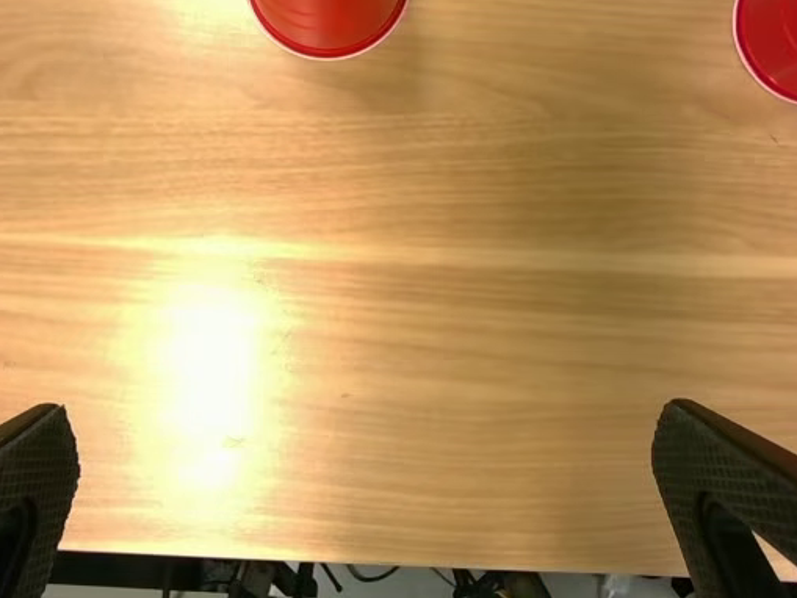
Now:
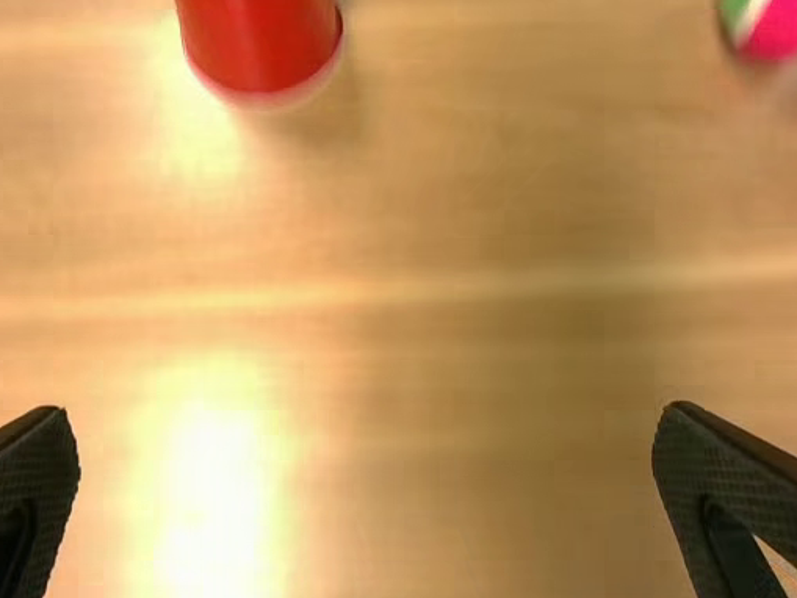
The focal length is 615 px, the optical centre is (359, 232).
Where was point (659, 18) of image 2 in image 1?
[726, 7]
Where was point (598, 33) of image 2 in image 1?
[662, 17]
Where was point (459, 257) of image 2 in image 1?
[495, 228]
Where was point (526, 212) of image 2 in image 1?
[565, 191]
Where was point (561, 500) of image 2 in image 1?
[558, 456]
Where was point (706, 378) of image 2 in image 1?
[707, 363]
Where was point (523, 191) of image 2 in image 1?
[565, 171]
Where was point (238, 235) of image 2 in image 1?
[289, 186]
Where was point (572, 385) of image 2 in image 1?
[583, 358]
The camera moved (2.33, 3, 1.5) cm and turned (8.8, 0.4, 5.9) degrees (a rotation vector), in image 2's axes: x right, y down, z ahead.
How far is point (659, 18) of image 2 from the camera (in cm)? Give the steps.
Match in image 1: (726, 7)
Lens distortion: small
With the camera's turn undone = (726, 7) rotated by (-8.8, -0.4, -5.9) degrees = (684, 76)
Parallax in y = 76 - 18 = 58 px
Pixels from centre = 76 - 232 = -156 px
Depth = (focal length * move down - pixels from centre * move ahead) / parallax = (615 * 3 - (-156) * 1.5) / 58 = (1845 - (-234)) / 58 = 2079 / 58 = 35.8 cm
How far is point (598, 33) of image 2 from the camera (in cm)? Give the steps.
Match in image 1: (662, 17)
Lens distortion: small
With the camera's turn undone = (662, 17) rotated by (-8.8, -0.4, -5.9) degrees = (626, 91)
Parallax in y = 91 - 33 = 58 px
Pixels from centre = 91 - 232 = -141 px
Depth = (focal length * move down - pixels from centre * move ahead) / parallax = (615 * 3 - (-141) * 1.5) / 58 = (1845 - (-211.5)) / 58 = 2056.5 / 58 = 35.5 cm
